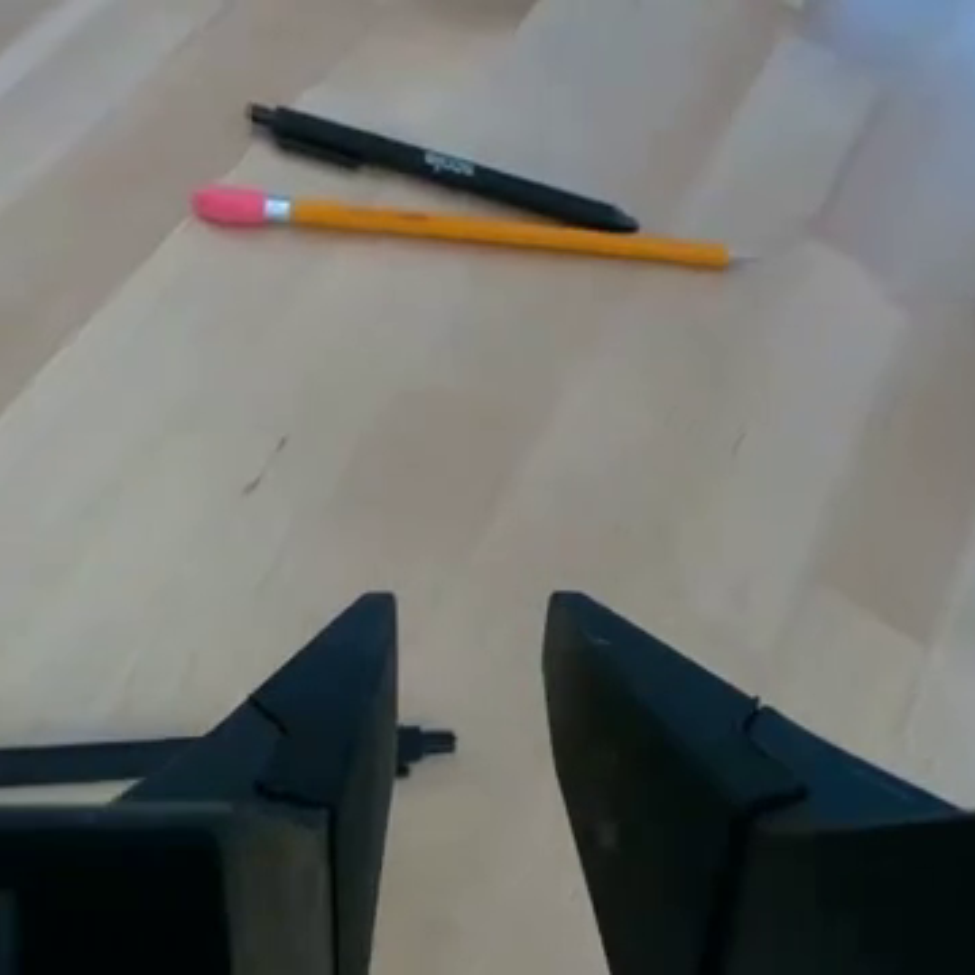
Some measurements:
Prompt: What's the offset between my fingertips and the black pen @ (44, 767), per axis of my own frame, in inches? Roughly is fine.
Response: Left: 4in, down: 3in, forward: 4in.

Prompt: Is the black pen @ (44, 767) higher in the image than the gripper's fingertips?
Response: No.

